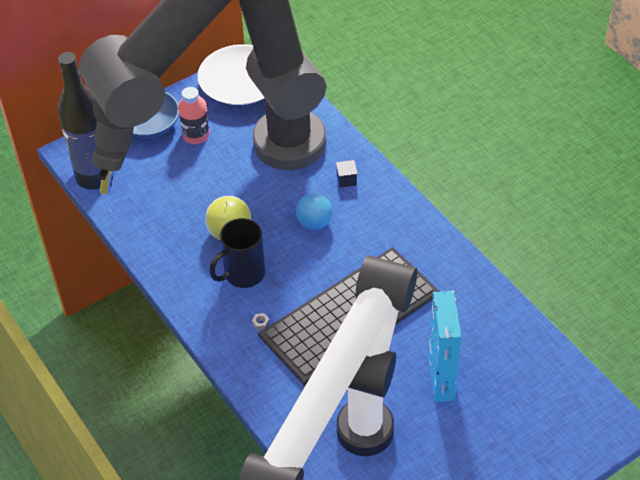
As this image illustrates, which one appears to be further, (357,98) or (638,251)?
(357,98)

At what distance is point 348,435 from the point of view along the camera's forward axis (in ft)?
6.68

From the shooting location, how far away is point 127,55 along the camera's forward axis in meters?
2.12

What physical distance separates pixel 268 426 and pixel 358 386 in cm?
24.4

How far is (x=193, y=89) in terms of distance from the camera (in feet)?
7.99

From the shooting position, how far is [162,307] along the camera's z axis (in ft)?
7.38

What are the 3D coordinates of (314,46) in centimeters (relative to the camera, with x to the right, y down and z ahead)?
(-1.6, -55.5, 367.6)

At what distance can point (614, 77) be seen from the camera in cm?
356.3

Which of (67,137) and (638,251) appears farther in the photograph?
(638,251)

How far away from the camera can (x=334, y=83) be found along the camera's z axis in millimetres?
3577

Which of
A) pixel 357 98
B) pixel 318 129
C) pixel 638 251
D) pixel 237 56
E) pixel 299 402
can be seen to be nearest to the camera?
pixel 299 402

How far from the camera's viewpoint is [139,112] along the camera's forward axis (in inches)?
84.72

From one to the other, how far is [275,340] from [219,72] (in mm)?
683

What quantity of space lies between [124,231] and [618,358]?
4.102 ft

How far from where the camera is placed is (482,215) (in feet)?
10.69

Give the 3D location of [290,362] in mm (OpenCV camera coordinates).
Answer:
(-50, 206, 2153)

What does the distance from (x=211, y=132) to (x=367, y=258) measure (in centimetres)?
70.3
